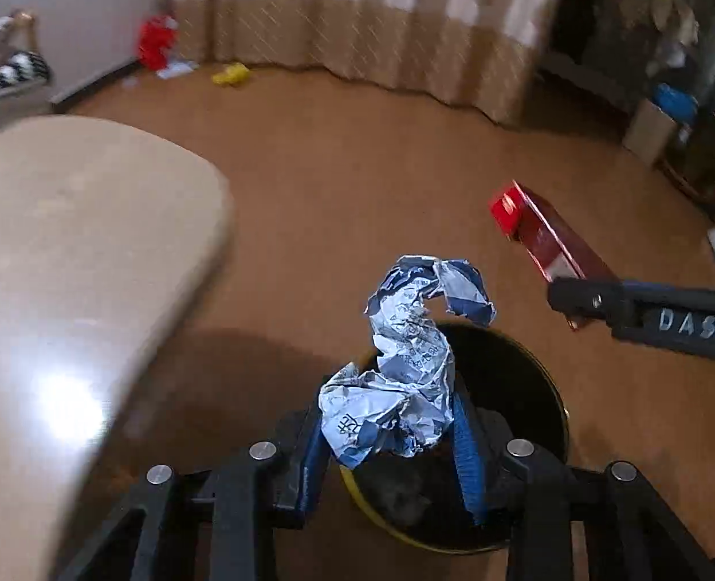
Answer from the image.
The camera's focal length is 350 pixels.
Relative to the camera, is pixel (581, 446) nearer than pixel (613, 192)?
yes
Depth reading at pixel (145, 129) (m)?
approx. 1.065 m
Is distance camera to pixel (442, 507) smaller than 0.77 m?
yes
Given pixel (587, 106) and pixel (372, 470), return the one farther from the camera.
pixel (587, 106)
